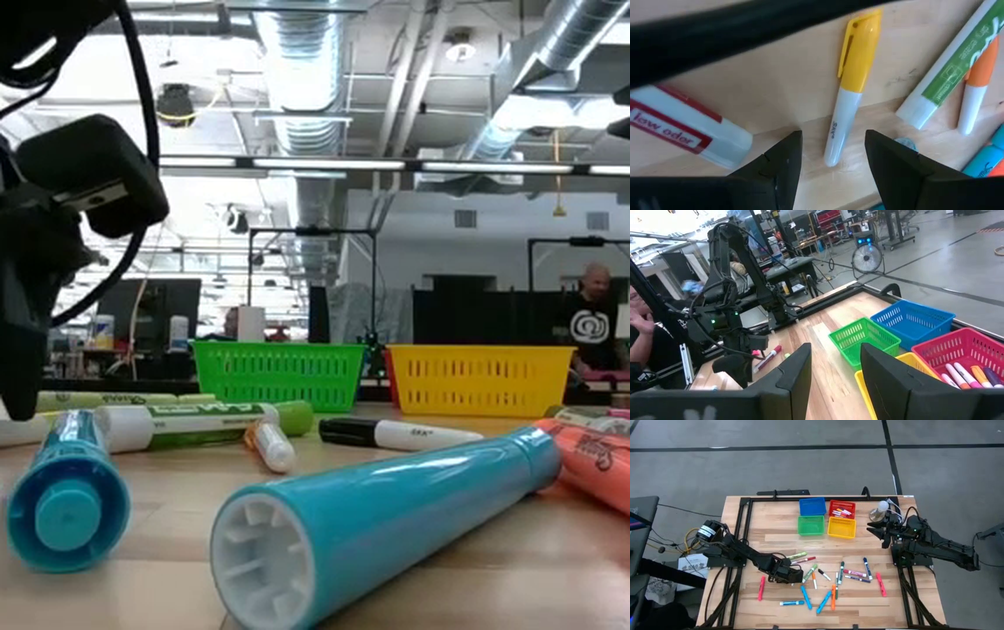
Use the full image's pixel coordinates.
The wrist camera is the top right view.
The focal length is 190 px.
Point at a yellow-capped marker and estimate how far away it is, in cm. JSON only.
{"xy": [849, 87], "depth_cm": 9.5}
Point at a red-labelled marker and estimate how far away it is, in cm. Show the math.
Pixel: (682, 128)
Endpoints: (678, 145), (698, 103)
Span in pixels = sqrt((698 - 678)**2 + (145 - 103)**2) = 47 px
Actual span ~ 1.9 cm
Distance from the camera = focal length * actual span / span in pixels = 190 * 1.9 / 47 = 7.7 cm
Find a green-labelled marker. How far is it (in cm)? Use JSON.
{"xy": [951, 69], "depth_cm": 10.5}
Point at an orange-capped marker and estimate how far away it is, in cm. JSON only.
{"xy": [977, 79], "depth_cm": 13.0}
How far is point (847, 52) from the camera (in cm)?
9.3
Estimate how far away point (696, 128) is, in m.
0.07
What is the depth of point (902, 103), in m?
0.12
